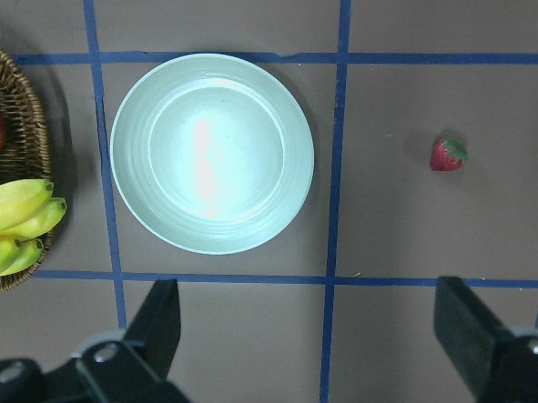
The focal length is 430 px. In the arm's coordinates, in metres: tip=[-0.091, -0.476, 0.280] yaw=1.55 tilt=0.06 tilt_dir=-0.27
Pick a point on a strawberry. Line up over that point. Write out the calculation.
Strawberry: pixel (449, 153)
Going straight down, the gripper lands at: (297, 151)
Offset right in the picture ≈ 0.141 m
Offset up in the picture ≈ -0.001 m
Picture right, in the arm's axes = (cos(yaw), sin(yaw)) = (cos(1.55), sin(1.55)) = (0.021, 1.000)
Picture up, in the arm's axes = (-sin(yaw), cos(yaw)) = (-1.000, 0.021)
Move = offset right · picture right + offset up · picture up = 0.141 · (0.021, 1.000) + (-0.001) · (-1.000, 0.021) = (0.004, 0.141) m
New position = tip + move = (-0.091, -0.476) + (0.004, 0.141) = (-0.087, -0.335) m
Length of the move = √(0.004² + 0.141²) = 0.141 m
Lined up already (within 0.02 m)? 0.141 ≥ 0.02, so no
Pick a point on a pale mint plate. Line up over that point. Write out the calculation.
Pale mint plate: pixel (212, 143)
Going straight down, the gripper lands at: (297, 151)
Offset right in the picture ≈ -0.085 m
Offset up in the picture ≈ 0.008 m
Picture right, in the arm's axes = (cos(yaw), sin(yaw)) = (cos(1.55), sin(1.55)) = (0.021, 1.000)
Picture up, in the arm's axes = (-sin(yaw), cos(yaw)) = (-1.000, 0.021)
Move = offset right · picture right + offset up · picture up = -0.085 · (0.021, 1.000) + 0.008 · (-1.000, 0.021) = (-0.010, -0.085) m
New position = tip + move = (-0.091, -0.476) + (-0.010, -0.085) = (-0.101, -0.561) m
Length of the move = √((-0.010)² + (-0.085)²) = 0.086 m
Lined up already (within 0.02 m)? 0.086 ≥ 0.02, so no
